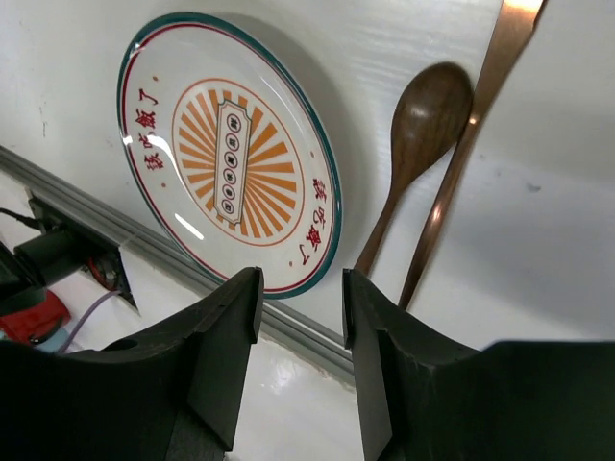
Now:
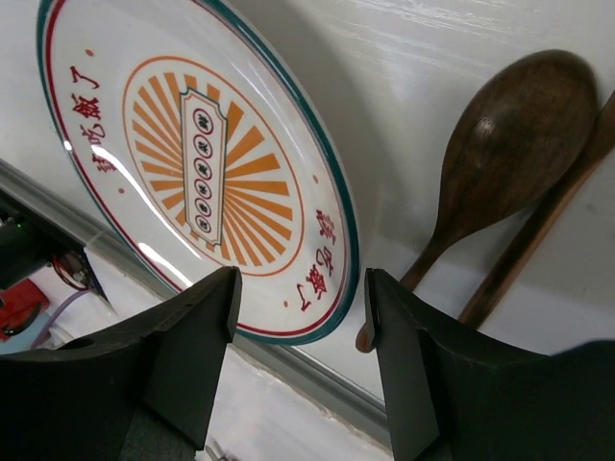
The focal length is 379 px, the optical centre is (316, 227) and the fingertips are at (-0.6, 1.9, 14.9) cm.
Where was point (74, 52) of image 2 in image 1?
[144, 78]
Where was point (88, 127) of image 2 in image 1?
[145, 134]
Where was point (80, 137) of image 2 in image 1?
[137, 143]
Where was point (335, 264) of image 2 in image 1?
[327, 218]
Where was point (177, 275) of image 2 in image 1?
[203, 254]
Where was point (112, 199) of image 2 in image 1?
[156, 192]
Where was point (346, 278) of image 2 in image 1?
[333, 227]
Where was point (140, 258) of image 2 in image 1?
[175, 242]
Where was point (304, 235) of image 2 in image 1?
[305, 202]
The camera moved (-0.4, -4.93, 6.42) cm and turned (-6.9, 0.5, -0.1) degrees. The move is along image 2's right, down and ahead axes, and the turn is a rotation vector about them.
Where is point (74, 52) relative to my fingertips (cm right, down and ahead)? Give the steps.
Match in image 1: (144, 78)
Lens distortion: small
Without the rotation = (144, 78) rotated by (6.9, -0.5, 0.1) degrees = (130, 21)
Shift in x = 130 - 74 = 56 px
Pixels from centre = 130 - 316 = -186 px
Depth = (focal length × move right - pixels from centre × move ahead) / shift = (379 × (-0.4) - (-186) × 6.42) / 56 = (-151.6 - (-1194.12)) / 56 = 1042.52 / 56 = 18.6 cm
Right of the camera ≈ -12.1 cm
Down from the camera ≈ -8.8 cm
Offset = (right, down, depth) - fingertips = (-12.1, -8.8, 18.6) - (-0.6, 1.9, 14.9) = (-11.5, -10.7, 3.7) cm
If I closed now, would that point be between the fingertips? no
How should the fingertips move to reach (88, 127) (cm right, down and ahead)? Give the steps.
Match in image 1: (145, 134)
Lens distortion: small
Without the rotation = (145, 134) rotated by (6.9, -0.5, 0.1) degrees = (135, 83)
Shift in x = 135 - 88 = 47 px
Pixels from centre = 135 - 316 = -181 px
Depth = (focal length × move right - pixels from centre × move ahead) / shift = (379 × (-0.4) - (-181) × 6.42) / 47 = (-151.6 - (-1162.02)) / 47 = 1010.42 / 47 = 21.5 cm
Right of the camera ≈ -13.1 cm
Down from the camera ≈ -5.8 cm
Offset = (right, down, depth) - fingertips = (-13.1, -5.8, 21.5) - (-0.6, 1.9, 14.9) = (-12.5, -7.7, 6.6) cm
If I closed now, would that point be between the fingertips? no
